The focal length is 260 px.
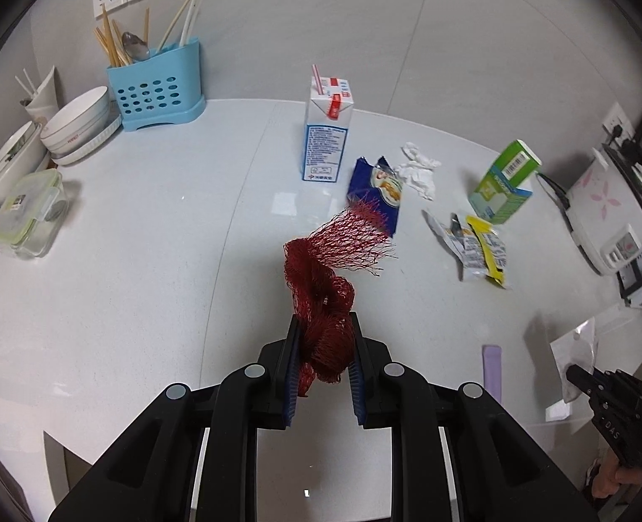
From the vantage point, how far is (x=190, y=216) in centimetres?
24.8

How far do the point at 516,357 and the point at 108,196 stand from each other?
1.766 feet

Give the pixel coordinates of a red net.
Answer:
(325, 297)

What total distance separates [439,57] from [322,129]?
0.275m

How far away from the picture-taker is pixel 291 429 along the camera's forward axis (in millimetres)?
167

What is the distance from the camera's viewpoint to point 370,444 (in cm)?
16.7

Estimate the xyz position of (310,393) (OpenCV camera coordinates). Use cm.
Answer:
(-0.8, 10.4, 18.3)

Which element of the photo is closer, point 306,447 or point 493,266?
point 306,447

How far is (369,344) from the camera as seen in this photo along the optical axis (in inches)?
3.73

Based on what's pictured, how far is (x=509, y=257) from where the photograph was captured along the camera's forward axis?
28.4 centimetres

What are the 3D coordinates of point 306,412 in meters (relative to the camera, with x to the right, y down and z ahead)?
(-0.011, 0.117, 0.175)

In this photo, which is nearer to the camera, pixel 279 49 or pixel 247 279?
pixel 247 279

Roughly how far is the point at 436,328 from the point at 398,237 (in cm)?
10.3

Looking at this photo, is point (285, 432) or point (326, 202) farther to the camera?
point (326, 202)

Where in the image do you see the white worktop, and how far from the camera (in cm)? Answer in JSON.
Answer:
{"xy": [136, 247], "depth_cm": 22.2}

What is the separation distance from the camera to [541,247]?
308 millimetres

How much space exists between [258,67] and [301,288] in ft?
1.309

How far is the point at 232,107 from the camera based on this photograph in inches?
14.34

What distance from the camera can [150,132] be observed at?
1.042ft
